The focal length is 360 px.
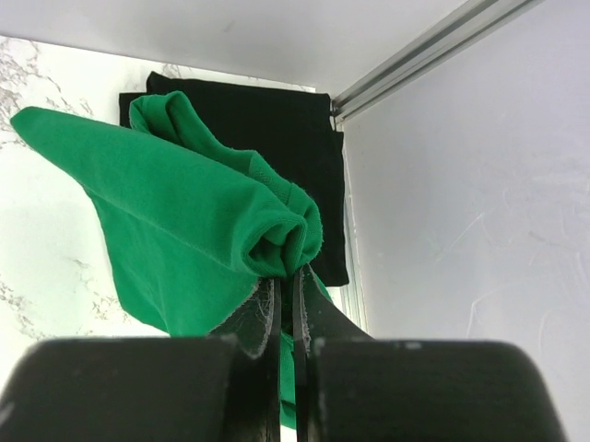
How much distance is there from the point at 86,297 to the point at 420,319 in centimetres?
36.9

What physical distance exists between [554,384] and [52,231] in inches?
18.45

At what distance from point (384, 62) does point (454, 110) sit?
0.384 ft

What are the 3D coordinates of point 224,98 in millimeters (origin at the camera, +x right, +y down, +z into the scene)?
(-77, -137, 401)

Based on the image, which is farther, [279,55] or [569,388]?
[279,55]

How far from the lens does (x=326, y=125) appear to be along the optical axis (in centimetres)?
45.6

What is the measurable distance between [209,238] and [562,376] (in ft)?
1.132

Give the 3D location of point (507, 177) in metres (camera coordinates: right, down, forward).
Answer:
(0.208, -0.043, 0.347)

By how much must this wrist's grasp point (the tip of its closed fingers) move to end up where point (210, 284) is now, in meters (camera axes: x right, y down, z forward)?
(-0.035, 0.007, 0.010)

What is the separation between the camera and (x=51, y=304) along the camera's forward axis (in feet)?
1.045

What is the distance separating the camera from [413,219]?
0.447 metres

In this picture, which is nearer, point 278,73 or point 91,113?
point 91,113

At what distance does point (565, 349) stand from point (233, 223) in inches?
13.07

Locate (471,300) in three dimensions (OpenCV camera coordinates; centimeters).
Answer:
(19.1, 8.4, 38.3)

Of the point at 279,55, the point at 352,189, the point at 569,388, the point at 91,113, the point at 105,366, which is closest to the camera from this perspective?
the point at 105,366

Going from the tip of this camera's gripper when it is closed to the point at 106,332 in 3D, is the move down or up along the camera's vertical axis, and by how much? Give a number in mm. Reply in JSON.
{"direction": "down", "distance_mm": 84}

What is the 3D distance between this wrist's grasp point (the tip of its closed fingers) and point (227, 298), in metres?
0.029

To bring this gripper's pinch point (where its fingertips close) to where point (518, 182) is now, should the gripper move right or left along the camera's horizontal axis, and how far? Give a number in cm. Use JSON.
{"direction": "right", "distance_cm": 21.5}

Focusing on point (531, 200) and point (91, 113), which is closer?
point (531, 200)

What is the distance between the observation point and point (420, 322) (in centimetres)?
44.1

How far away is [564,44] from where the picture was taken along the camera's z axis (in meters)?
0.301

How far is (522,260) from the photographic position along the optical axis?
338mm

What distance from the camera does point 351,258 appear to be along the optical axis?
520 mm

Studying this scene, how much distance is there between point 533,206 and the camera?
1.075ft

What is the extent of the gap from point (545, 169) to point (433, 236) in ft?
0.447

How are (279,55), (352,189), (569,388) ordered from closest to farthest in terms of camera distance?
(569,388) < (279,55) < (352,189)

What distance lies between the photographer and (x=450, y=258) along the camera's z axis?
40.4 centimetres
